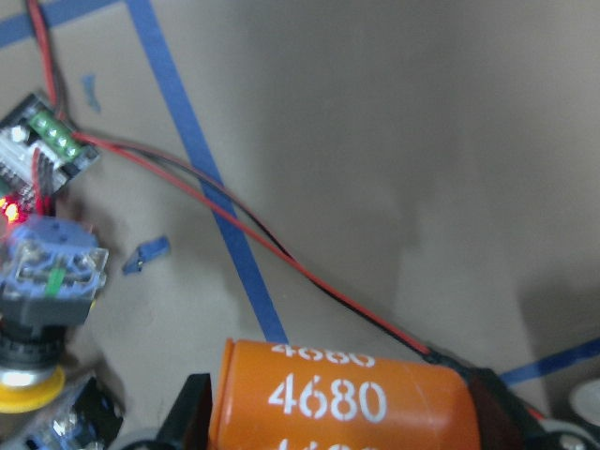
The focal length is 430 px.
Is point x=427, y=67 at less than 40 centimetres from the camera? Return JSON.
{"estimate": true}
Straight-line distance, point x=230, y=58 to point x=60, y=283? Answer in cm. Return JSON.
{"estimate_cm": 11.8}
What's the distance from my viewpoint to point x=409, y=327? Answer in cm. Return JSON.
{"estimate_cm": 22.2}
is point x=147, y=169 further away than 10 centimetres from cam
Return JSON.
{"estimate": true}
Could you check if point x=230, y=58 is closer to the camera than 40 centimetres? Return JSON.
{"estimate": true}
